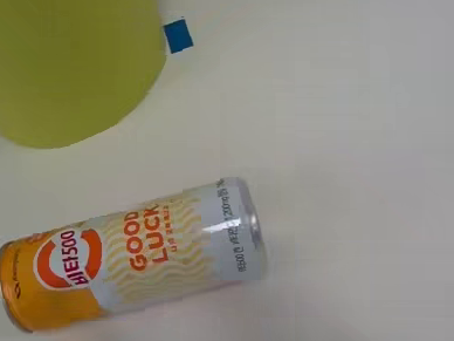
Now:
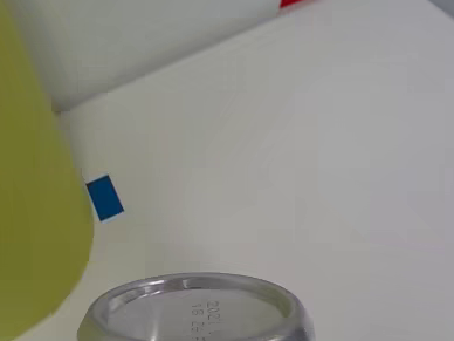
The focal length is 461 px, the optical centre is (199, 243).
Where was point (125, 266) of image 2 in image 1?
[187, 88]
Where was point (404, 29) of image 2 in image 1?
out of view
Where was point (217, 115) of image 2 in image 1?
out of view
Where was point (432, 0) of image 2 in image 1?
out of view
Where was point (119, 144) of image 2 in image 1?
out of view
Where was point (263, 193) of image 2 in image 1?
[328, 31]
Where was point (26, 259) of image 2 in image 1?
[96, 42]
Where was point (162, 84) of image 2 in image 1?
out of view
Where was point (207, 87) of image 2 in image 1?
out of view
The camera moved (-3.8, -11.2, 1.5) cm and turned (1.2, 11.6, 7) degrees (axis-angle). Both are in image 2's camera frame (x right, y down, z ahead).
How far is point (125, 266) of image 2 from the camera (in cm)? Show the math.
Same point in image 1: (187, 88)
Lens distortion: small
Corrected for the turn = (187, 88) rotated by (-1.2, -11.6, -7) degrees = (73, 103)
Shift in y = 103 - 266 = -163 px
Pixels from centre = 103 - 243 = -140 px
Depth = (focal length * move down - pixels from centre * move ahead) / shift = (461 * (-11.2) - (-140) * 1.5) / (-163) = (-5163.2 - (-210)) / (-163) = -4953.2 / (-163) = 30.4 cm
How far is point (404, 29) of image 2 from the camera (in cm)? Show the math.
Same point in image 1: out of view, so can't triangulate
Depth ~ 36.7 cm
